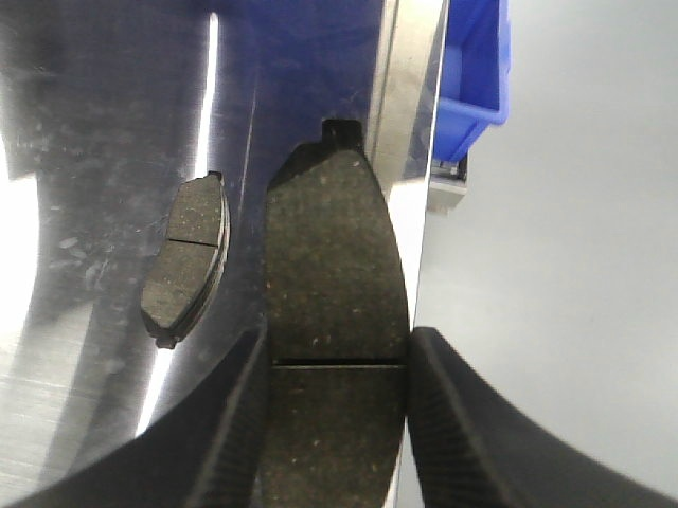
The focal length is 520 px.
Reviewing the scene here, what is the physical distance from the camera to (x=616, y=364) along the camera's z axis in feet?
4.00

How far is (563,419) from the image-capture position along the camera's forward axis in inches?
45.78

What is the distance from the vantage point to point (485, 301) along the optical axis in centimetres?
127.7

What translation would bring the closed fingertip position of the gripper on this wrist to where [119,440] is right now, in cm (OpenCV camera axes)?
(-11.6, 7.8, 15.5)

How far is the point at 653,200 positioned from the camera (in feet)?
4.66

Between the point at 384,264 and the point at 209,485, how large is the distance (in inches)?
2.60

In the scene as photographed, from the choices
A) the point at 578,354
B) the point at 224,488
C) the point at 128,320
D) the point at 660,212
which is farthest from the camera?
the point at 660,212

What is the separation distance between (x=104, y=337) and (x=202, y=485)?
0.870 ft

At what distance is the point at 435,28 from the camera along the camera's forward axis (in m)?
0.43

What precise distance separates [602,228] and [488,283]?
35.5cm

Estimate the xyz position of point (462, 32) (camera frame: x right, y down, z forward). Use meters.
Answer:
(0.317, -0.531, 1.371)

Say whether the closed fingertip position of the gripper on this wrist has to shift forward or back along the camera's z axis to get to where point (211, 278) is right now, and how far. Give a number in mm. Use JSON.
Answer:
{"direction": "forward", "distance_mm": 190}

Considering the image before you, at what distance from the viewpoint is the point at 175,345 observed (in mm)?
298

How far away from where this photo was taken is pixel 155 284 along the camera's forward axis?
302 mm

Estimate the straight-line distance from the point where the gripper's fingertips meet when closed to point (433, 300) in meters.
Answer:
1.18

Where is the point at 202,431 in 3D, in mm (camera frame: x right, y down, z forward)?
(-20, 28, 75)

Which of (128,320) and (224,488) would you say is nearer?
(224,488)

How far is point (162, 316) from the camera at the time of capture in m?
0.29

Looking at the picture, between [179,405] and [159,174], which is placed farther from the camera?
[159,174]

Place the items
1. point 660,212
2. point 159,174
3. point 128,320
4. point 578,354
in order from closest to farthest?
point 128,320
point 159,174
point 578,354
point 660,212

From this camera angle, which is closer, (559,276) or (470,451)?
(470,451)

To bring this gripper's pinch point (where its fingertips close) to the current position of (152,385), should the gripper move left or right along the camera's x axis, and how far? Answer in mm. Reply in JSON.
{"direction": "left", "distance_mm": 103}

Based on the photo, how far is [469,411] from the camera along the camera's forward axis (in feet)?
0.27

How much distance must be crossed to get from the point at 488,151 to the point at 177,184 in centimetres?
124.9

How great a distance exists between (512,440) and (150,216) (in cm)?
30.2

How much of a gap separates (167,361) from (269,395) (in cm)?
20.3

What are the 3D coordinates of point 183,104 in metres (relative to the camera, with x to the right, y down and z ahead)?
(-0.113, -0.095, 0.378)
